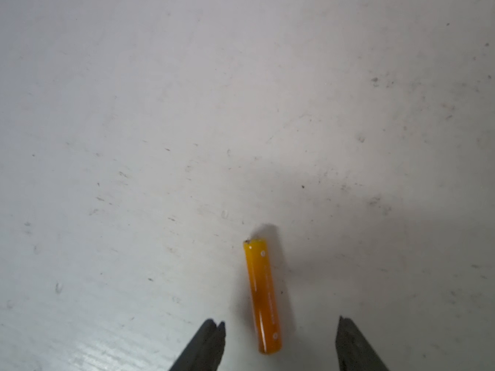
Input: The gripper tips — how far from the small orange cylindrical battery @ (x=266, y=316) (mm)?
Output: 10
